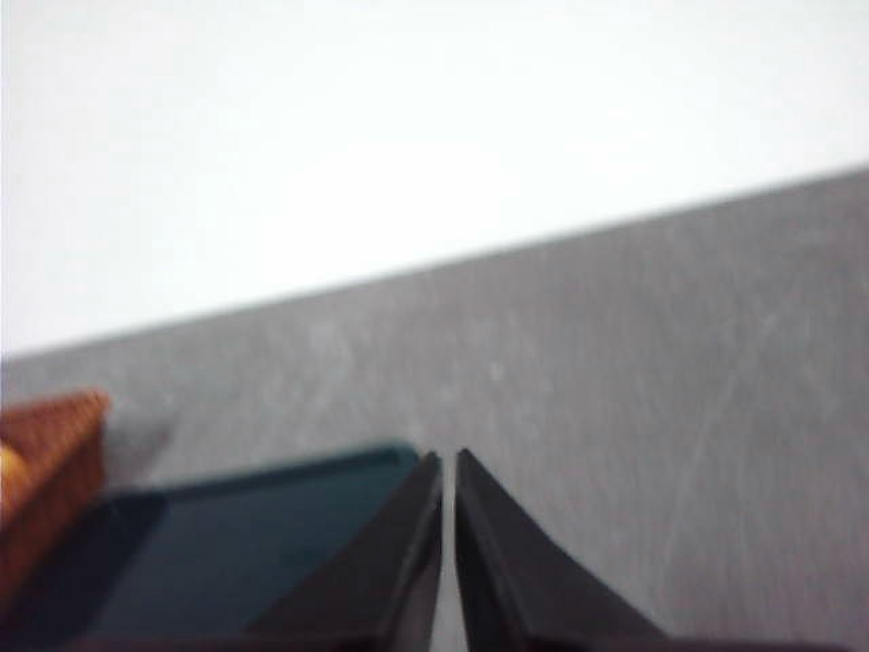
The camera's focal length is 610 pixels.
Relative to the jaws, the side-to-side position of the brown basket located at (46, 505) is 28.1 cm left.
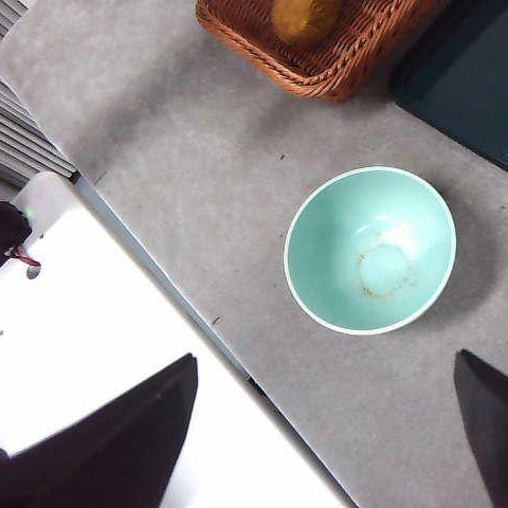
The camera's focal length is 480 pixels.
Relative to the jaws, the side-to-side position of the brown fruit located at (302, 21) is 2.2 cm left.
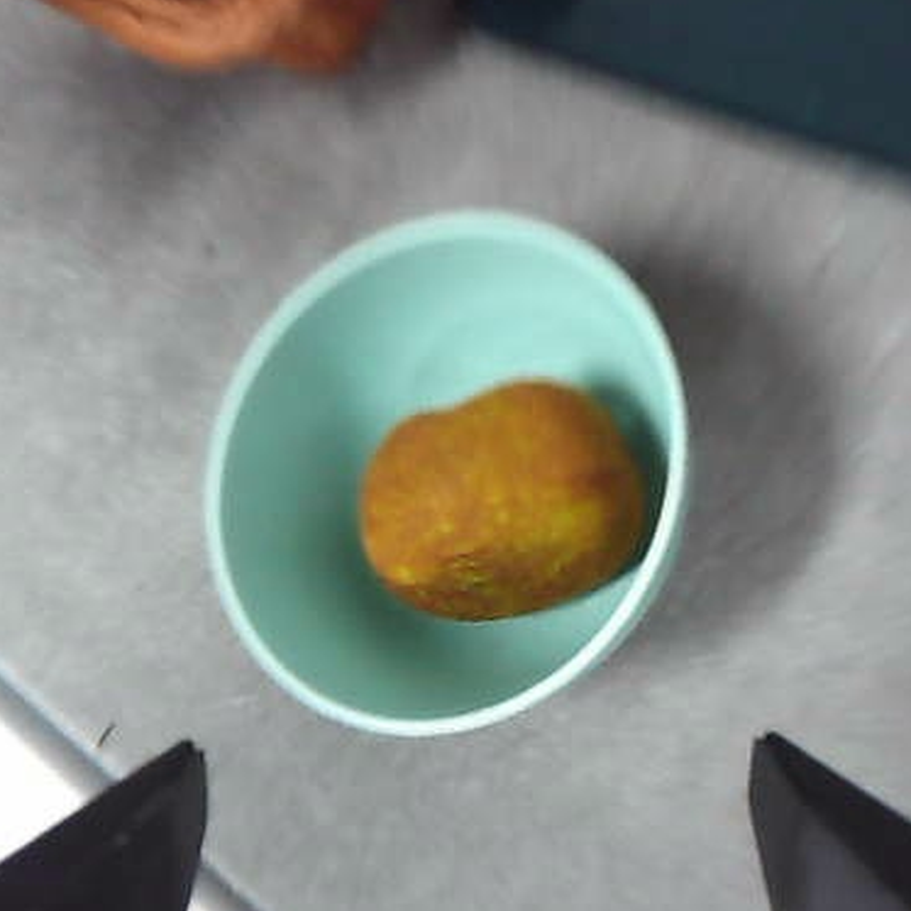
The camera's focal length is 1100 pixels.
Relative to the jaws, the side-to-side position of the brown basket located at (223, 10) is 6.7 cm left.
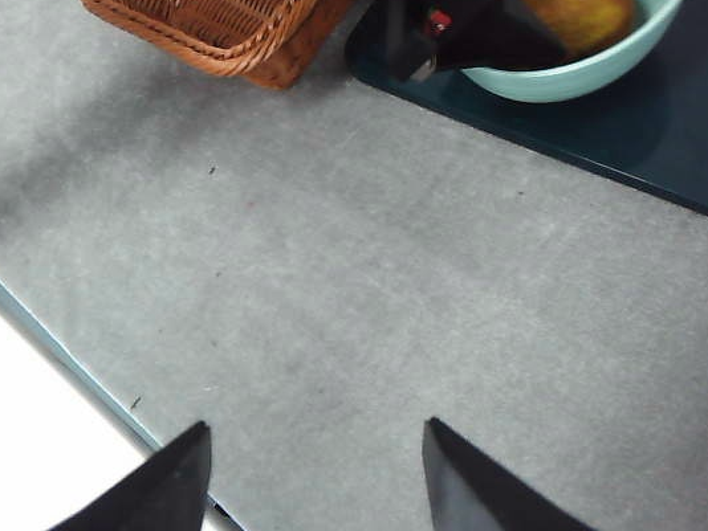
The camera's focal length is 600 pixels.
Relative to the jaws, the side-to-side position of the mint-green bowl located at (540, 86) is 10.7 cm right.
